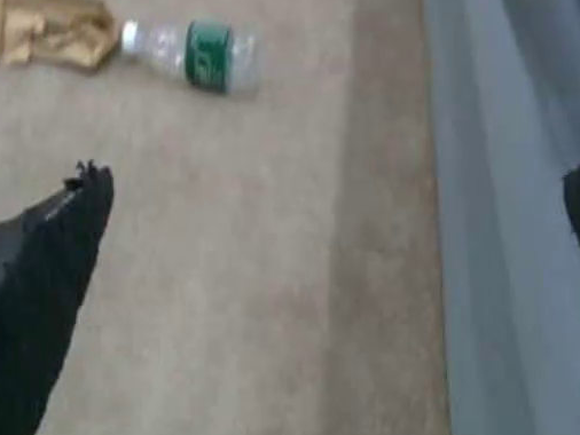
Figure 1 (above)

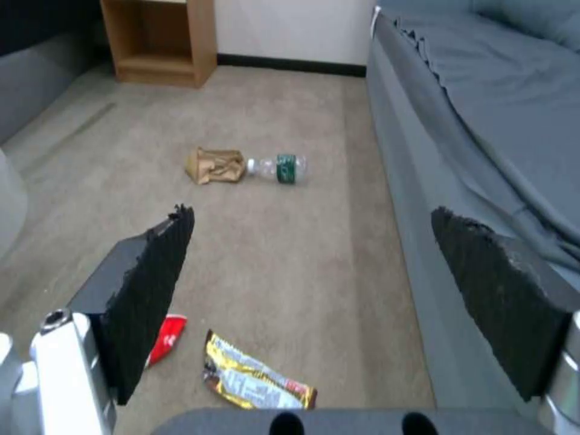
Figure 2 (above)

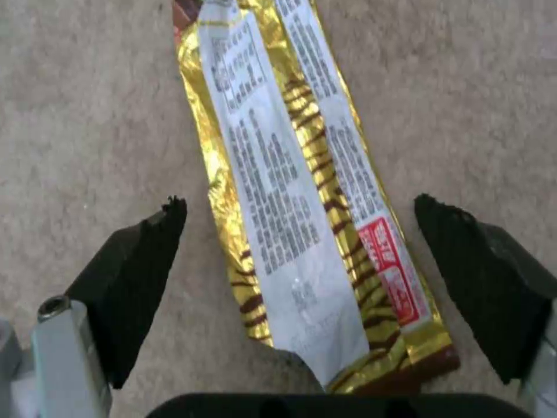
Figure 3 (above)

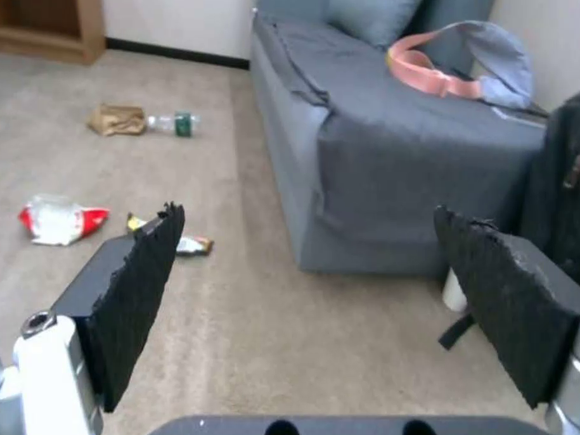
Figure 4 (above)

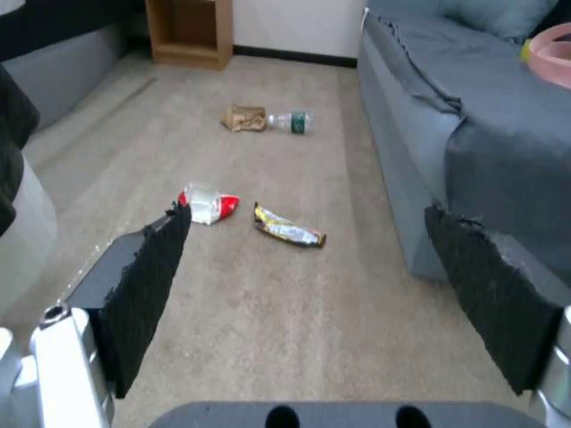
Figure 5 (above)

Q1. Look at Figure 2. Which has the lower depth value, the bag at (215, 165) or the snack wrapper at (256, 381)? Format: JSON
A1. {"result": "snack wrapper"}

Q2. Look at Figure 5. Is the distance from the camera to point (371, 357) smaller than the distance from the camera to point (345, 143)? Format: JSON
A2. {"result": true}

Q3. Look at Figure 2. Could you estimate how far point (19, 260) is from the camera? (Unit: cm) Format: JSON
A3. {"result_cm": 64.6}

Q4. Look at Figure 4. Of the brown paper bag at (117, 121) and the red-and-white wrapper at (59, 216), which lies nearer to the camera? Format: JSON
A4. {"result": "red-and-white wrapper"}

